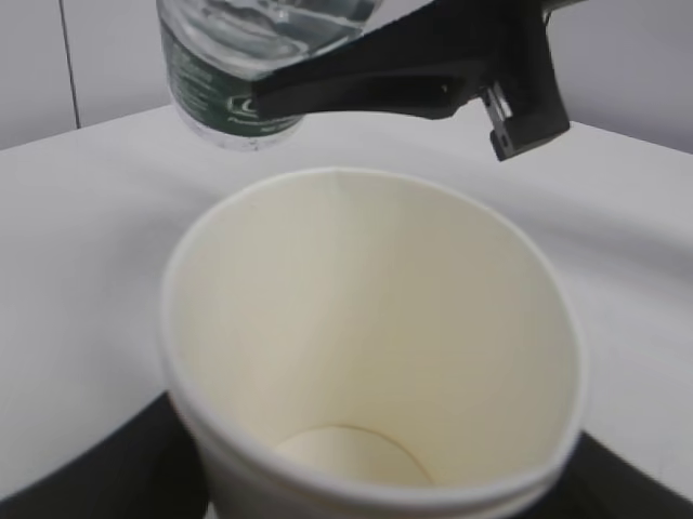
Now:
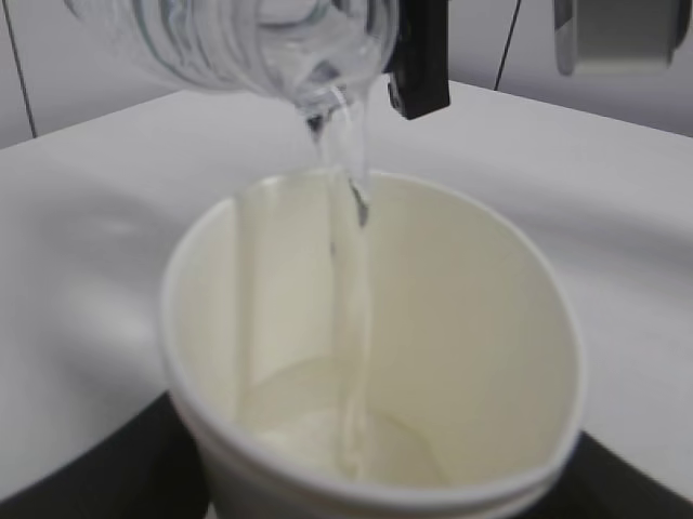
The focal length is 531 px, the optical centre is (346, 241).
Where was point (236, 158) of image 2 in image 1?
[269, 157]
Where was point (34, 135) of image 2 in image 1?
[77, 126]
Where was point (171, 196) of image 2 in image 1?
[207, 189]
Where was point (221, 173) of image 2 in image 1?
[254, 170]
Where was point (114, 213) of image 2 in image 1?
[153, 201]
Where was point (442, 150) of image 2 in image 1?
[468, 161]
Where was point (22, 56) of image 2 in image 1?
[72, 50]
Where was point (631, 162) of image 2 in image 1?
[656, 182]
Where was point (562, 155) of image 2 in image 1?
[587, 171]
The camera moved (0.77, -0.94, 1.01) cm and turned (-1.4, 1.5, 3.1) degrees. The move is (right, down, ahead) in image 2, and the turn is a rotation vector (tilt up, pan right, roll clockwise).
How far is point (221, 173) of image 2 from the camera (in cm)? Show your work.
Match in image 1: (254, 170)
Lens distortion: small
With the camera's turn undone = (254, 170) rotated by (1.4, -1.5, -3.1) degrees = (235, 162)
Shift in x = 235 - 221 = 14 px
Pixels from centre = 235 - 346 = -111 px
Depth = (focal length * move right - pixels from centre * move ahead) / shift = (531 * 0.77 - (-111) * 1.01) / 14 = (408.87 - (-112.11)) / 14 = 520.98 / 14 = 37.2 cm
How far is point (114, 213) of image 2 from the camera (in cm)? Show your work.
Match in image 1: (153, 201)
Lens distortion: small
With the camera's turn undone = (153, 201) rotated by (1.4, -1.5, -3.1) degrees = (134, 198)
Shift in x = 134 - 114 = 20 px
Pixels from centre = 134 - 346 = -212 px
Depth = (focal length * move right - pixels from centre * move ahead) / shift = (531 * 0.77 - (-212) * 1.01) / 20 = (408.87 - (-214.12)) / 20 = 622.99 / 20 = 31.1 cm
